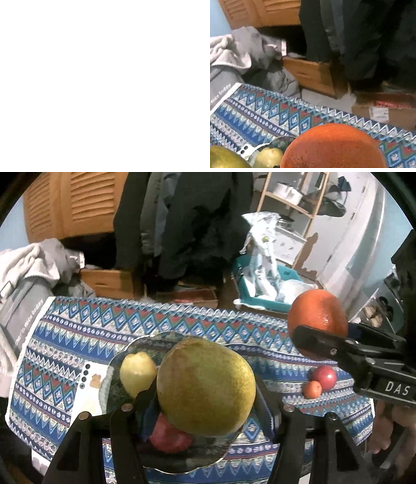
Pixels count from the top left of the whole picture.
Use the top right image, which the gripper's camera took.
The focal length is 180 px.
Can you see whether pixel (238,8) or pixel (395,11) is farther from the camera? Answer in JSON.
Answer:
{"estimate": "pixel (238,8)"}
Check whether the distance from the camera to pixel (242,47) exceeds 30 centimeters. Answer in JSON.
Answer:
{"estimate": true}
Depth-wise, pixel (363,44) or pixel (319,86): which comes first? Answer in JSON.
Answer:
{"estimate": "pixel (363,44)"}
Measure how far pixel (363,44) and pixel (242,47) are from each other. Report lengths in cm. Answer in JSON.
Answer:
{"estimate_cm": 49.1}
